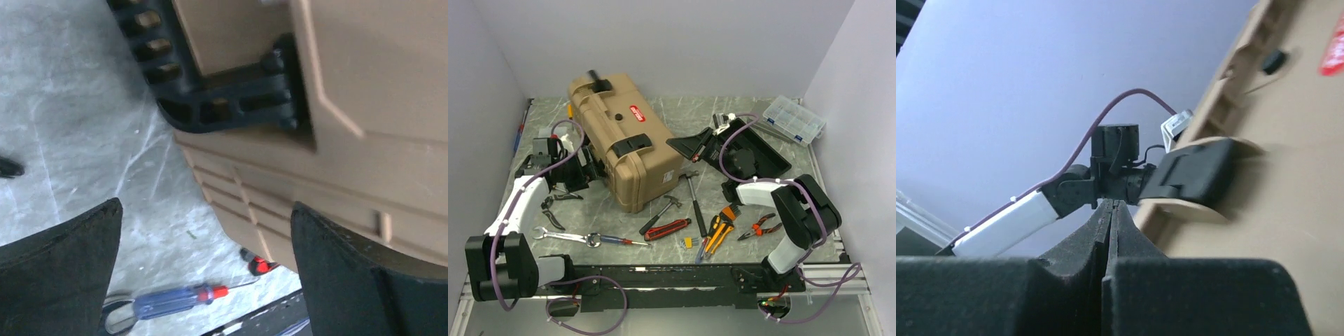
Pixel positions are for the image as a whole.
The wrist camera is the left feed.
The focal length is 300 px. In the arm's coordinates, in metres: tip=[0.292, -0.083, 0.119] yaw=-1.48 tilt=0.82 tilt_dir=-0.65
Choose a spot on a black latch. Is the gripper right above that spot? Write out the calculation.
Black latch: at (231, 106)
Spot straight below the gripper: (128, 156)
Error right in the image: about 0.009 m
Error up in the image: about 0.048 m
Image right, in the arm's axes = (cos(yaw), sin(yaw)) = (cos(-1.48), sin(-1.48)) = (0.091, -0.996)
Image up, in the arm's axes = (-sin(yaw), cos(yaw)) = (0.996, 0.091)
Move = error right * image right + error up * image up = 0.009 * (0.091, -0.996) + 0.048 * (0.996, 0.091) = (0.049, -0.005) m
Target = tip + move = (0.292, -0.083) + (0.049, -0.005) = (0.341, -0.088) m
Length of the move = sqrt(0.049^2 + (-0.005)^2) = 0.049 m
Lined up (within 0.02 m)? 0.049 >= 0.02, so no
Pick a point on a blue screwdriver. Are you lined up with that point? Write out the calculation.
Blue screwdriver: at (168, 302)
Spot straight below the gripper: (128, 156)
Error right in the image: about 0.025 m
Error up in the image: about -0.149 m
Image right, in the arm's axes = (cos(yaw), sin(yaw)) = (cos(-1.48), sin(-1.48)) = (0.091, -0.996)
Image up, in the arm's axes = (-sin(yaw), cos(yaw)) = (0.996, 0.091)
Move = error right * image right + error up * image up = 0.025 * (0.091, -0.996) + (-0.149) * (0.996, 0.091) = (-0.146, -0.038) m
Target = tip + move = (0.292, -0.083) + (-0.146, -0.038) = (0.146, -0.121) m
Length of the move = sqrt((-0.146)^2 + (-0.038)^2) = 0.151 m
Lined up (within 0.02 m)? 0.151 >= 0.02, so no
